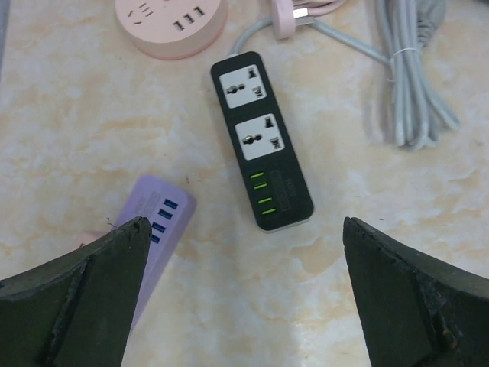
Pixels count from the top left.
How far to the left or right of where the gripper is pointing is the purple socket strip? Reply in plain English. I'd say 73 millimetres to the left.
Give the along-axis distance from the fingertip plane to the purple socket strip. Reply in plain English. Roughly 84 millimetres ahead of the tips.
